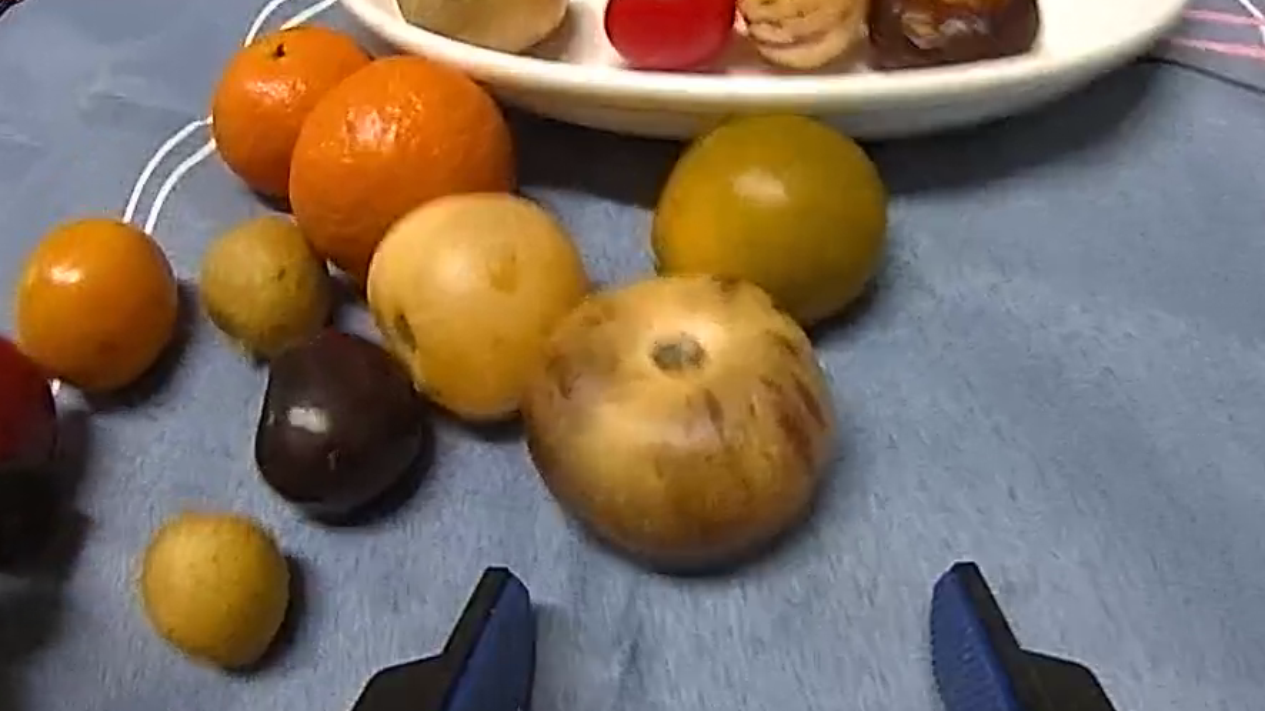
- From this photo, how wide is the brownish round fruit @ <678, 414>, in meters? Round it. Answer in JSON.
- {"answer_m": 0.04}
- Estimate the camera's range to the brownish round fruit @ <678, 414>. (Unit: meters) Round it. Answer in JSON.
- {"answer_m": 0.12}
